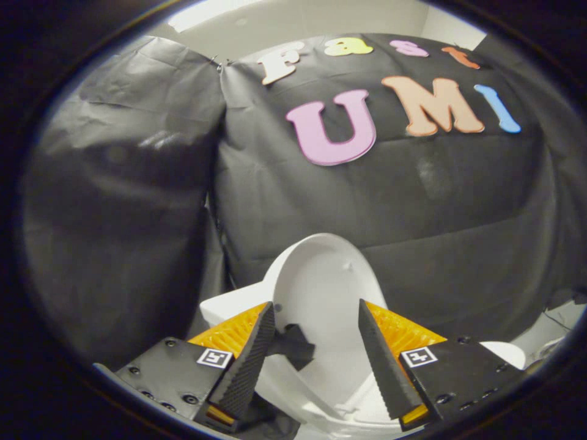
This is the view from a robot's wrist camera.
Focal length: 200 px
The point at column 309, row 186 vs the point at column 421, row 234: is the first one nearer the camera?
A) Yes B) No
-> B
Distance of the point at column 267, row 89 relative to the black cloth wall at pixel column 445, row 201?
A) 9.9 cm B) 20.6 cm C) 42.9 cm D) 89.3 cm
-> D
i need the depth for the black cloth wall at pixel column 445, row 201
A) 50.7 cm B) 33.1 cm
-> A
